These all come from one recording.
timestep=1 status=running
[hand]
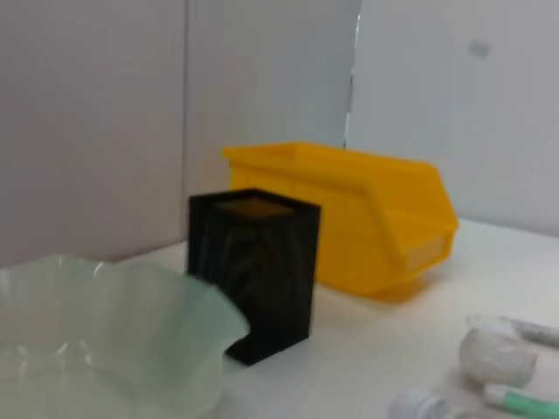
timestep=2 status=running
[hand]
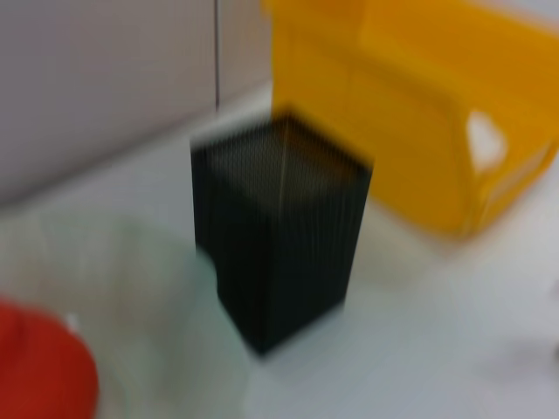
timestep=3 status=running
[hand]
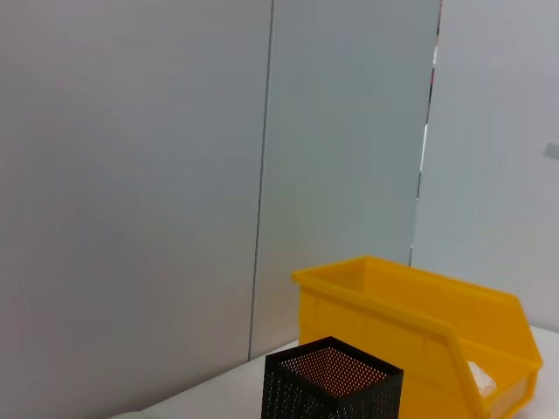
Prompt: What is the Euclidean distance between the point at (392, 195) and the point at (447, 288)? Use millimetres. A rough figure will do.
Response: 275

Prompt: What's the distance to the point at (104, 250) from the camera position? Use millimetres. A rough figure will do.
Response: 440

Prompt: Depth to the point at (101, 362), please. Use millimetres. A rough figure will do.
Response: 459

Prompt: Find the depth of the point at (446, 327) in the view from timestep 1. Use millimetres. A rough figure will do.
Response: 456

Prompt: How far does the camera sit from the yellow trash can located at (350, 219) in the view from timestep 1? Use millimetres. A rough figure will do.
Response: 482

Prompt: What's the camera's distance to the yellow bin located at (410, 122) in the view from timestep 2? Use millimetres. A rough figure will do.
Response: 361

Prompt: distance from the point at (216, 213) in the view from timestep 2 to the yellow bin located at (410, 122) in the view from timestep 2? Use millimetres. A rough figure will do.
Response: 157

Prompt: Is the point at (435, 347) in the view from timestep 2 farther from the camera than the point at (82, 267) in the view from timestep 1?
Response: No

